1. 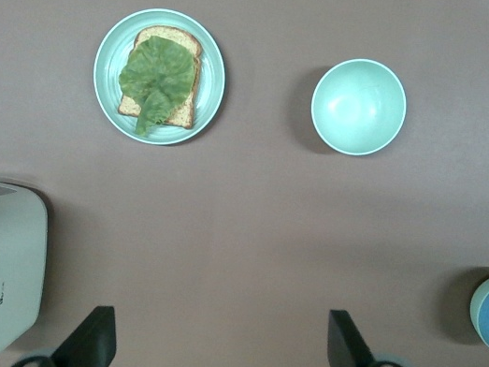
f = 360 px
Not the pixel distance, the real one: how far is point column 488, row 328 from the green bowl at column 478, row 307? 3.5 centimeters
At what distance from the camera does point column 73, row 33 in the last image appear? 56.6 centimeters
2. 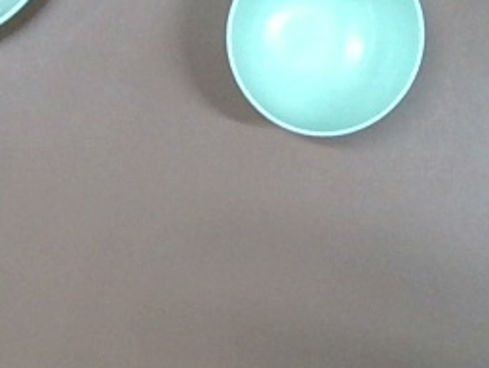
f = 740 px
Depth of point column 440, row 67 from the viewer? 57.6 centimeters
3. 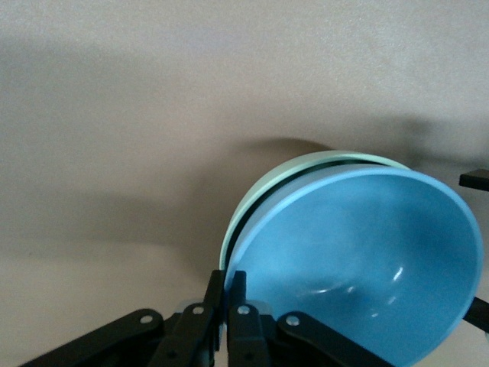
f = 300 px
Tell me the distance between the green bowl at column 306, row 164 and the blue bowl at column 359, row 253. 8.1 centimeters
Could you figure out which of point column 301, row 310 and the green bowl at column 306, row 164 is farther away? point column 301, row 310
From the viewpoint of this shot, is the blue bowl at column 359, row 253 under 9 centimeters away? no
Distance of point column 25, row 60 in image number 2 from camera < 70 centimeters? yes
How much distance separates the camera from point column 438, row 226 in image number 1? 58.7 centimeters
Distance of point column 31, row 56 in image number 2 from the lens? 53.9 centimeters
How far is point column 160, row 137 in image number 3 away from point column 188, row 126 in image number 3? 2.0 centimeters
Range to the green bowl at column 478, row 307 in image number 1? 54.9 centimeters
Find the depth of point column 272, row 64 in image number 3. 17.6 centimeters
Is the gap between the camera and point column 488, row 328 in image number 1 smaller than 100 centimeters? yes
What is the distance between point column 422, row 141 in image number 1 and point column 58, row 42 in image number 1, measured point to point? 59.5 centimeters
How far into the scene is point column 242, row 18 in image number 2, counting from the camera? 52.3 centimeters
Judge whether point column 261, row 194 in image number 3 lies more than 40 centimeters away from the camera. no
